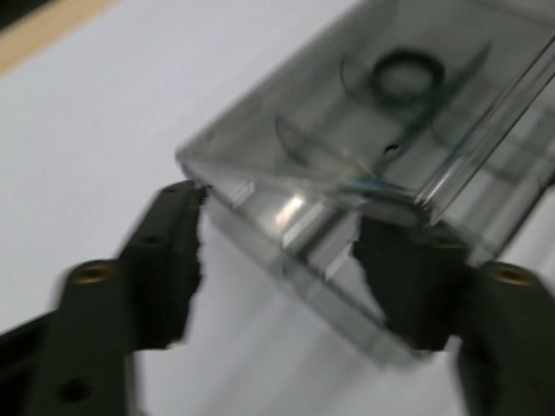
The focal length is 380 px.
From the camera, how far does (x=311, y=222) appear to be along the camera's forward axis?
0.645 feet

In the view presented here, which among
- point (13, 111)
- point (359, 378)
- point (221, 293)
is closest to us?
point (359, 378)

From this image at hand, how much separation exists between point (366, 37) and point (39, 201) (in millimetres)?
229

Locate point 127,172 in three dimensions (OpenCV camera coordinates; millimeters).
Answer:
(-91, -22, 222)

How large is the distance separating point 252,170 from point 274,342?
0.09 m

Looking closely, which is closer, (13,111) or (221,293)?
(221,293)

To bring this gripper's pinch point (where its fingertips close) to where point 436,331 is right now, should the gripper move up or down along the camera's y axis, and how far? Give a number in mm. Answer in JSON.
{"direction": "down", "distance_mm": 20}

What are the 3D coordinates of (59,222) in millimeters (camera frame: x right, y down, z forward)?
(-125, 8, 206)

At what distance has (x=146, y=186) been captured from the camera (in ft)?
0.71

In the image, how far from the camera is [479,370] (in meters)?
0.07

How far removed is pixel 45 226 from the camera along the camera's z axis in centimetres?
20.5

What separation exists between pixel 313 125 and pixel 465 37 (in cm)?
10.2

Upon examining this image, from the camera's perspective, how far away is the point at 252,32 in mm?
284

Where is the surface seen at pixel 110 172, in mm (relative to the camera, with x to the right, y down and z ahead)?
(-103, -22, 223)

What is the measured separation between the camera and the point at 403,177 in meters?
0.21

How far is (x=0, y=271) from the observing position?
0.19 meters

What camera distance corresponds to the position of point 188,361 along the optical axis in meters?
0.17

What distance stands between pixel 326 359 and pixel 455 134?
145mm

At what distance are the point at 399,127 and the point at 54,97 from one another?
0.782 ft

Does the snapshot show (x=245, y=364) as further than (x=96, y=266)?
Yes

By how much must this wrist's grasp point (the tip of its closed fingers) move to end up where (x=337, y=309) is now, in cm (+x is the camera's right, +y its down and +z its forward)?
(2.4, 4.0, 6.0)

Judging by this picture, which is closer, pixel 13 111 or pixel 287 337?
pixel 287 337

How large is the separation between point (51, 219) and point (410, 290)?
0.20 metres

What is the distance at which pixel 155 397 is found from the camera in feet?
0.52

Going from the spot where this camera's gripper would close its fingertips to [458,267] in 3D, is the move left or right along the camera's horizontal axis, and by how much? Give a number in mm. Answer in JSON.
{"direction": "right", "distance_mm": 33}

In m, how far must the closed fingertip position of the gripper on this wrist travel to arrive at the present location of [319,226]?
0.08

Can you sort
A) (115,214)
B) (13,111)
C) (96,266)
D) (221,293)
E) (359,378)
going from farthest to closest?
(13,111) → (115,214) → (221,293) → (359,378) → (96,266)
